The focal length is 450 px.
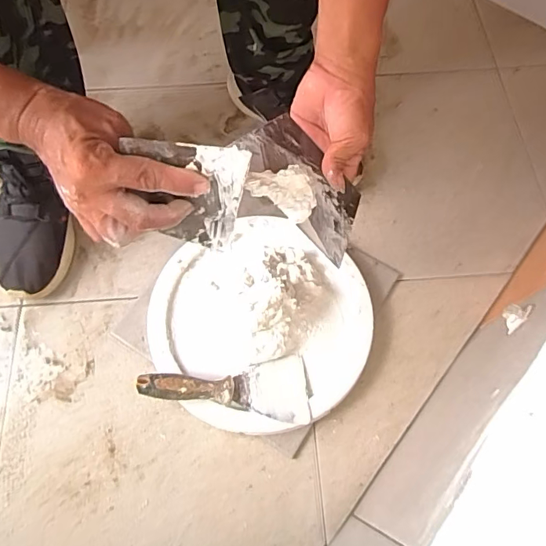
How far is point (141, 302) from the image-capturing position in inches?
25.88

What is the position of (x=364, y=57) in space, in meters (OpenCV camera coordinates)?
(0.081, -0.189, 0.399)

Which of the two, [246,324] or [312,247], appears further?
[312,247]

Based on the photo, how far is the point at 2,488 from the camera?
0.566m

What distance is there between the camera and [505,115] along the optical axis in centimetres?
81.1

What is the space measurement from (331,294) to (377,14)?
0.361m

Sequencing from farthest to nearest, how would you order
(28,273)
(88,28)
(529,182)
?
(88,28), (529,182), (28,273)

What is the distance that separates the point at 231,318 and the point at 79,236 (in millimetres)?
278

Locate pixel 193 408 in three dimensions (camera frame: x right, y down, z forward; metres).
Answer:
(-0.103, 0.176, 0.588)

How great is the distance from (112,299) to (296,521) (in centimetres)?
38.7

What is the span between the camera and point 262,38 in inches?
23.90

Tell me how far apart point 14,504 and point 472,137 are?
34.28 inches

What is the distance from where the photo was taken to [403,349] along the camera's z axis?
0.634 meters

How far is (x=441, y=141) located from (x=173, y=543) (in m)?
0.723

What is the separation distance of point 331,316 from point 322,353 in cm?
5.6

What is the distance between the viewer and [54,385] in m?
0.617

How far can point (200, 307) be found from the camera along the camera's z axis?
2.090ft

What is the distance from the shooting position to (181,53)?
879 mm

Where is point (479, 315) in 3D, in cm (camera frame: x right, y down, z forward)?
(29.8, 6.1, 65.6)

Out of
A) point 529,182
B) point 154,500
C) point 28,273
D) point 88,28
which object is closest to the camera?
point 154,500

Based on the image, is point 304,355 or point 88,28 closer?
point 304,355

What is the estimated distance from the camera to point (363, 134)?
427 millimetres

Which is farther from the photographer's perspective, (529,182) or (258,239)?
(529,182)
